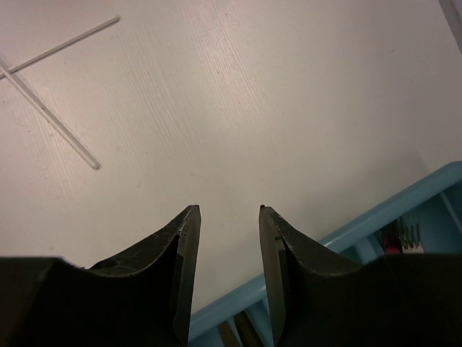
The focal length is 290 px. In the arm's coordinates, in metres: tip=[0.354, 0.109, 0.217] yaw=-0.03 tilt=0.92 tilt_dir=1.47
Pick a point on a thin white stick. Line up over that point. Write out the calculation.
Thin white stick: at (19, 86)
Where the gripper would land: (216, 199)
Gap right in the image ≈ -0.247 m
Gap up in the image ≈ 0.143 m
Image right, in the arm's axes = (cos(yaw), sin(yaw)) = (cos(-0.03), sin(-0.03)) = (1.000, -0.030)
Image up, in the arm's axes = (-sin(yaw), cos(yaw)) = (0.030, 1.000)
Move = gap right × image right + gap up × image up = -0.247 × (1.000, -0.030) + 0.143 × (0.030, 1.000) = (-0.243, 0.150) m
Target = tip + move = (0.354, 0.109) + (-0.243, 0.150) = (0.111, 0.259) m
Distance to move = √((-0.243)² + 0.150²) = 0.286 m
Lined up already (within 0.02 m)? 0.286 ≥ 0.02, so no
